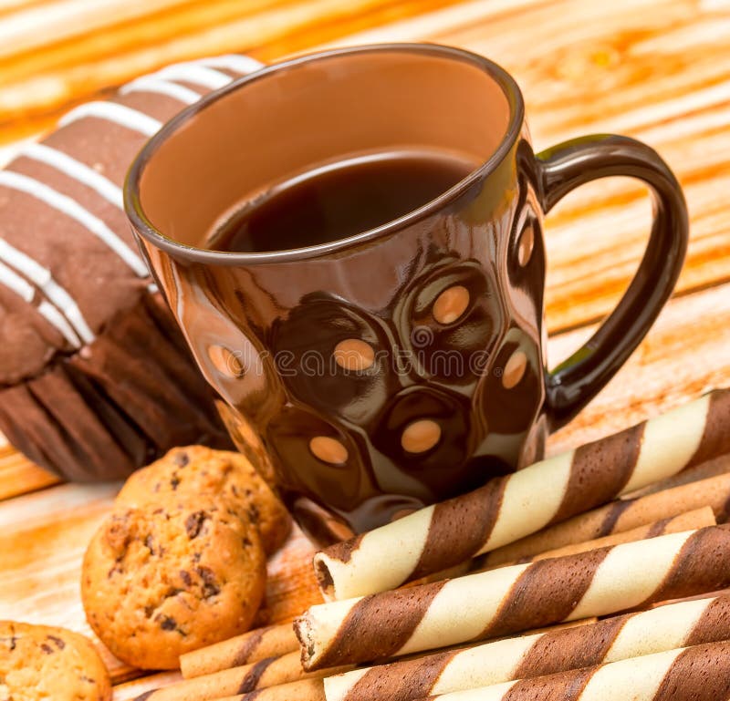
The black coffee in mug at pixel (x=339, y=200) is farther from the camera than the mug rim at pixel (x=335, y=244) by 59 millimetres.
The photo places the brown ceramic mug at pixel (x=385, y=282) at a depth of 293 millimetres.
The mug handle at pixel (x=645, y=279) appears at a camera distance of 340 millimetres.
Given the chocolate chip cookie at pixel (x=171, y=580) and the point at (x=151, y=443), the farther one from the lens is the point at (x=151, y=443).
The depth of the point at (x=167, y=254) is 300 millimetres.
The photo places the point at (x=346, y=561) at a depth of 324 millimetres.
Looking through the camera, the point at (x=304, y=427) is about 315 millimetres away.
